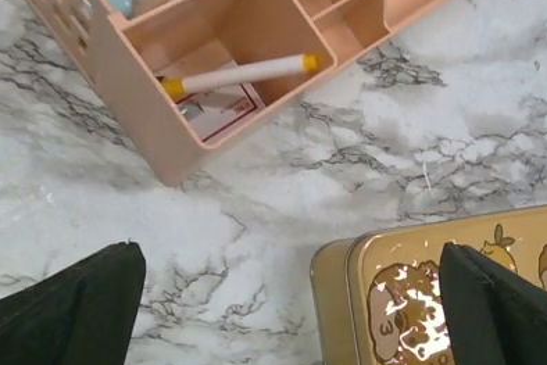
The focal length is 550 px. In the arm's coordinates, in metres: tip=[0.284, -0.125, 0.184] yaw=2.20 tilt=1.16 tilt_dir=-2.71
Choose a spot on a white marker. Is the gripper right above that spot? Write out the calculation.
White marker: pixel (296, 64)
Spot straight below the gripper: (173, 291)
Offset right in the image: about 0.038 m
Offset up in the image: about 0.106 m
Image right, in the arm's axes = (cos(yaw), sin(yaw)) = (cos(2.20), sin(2.20)) = (-0.589, 0.808)
Image up, in the arm's axes = (-sin(yaw), cos(yaw)) = (-0.808, -0.589)
Move = offset right * image right + offset up * image up = 0.038 * (-0.589, 0.808) + 0.106 * (-0.808, -0.589) = (-0.108, -0.032) m
Target = tip + move = (0.284, -0.125) + (-0.108, -0.032) = (0.176, -0.157) m
Distance to move = sqrt((-0.108)^2 + (-0.032)^2) = 0.113 m
Lined up (within 0.02 m)? 0.113 >= 0.02, so no
